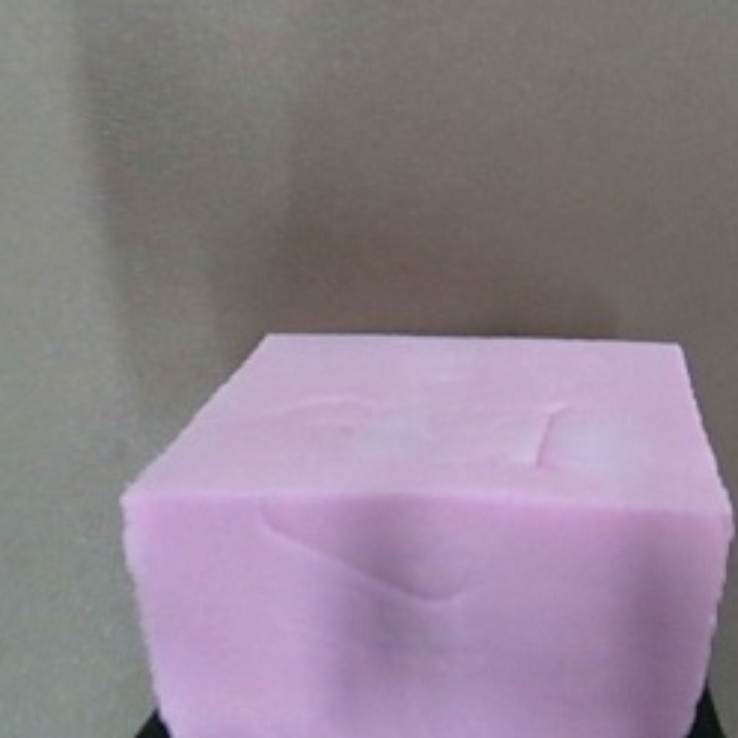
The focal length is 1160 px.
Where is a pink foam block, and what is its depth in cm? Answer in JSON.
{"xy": [427, 557], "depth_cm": 11.0}
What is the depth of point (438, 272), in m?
0.171
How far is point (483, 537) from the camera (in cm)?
11.0
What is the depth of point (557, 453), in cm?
12.0
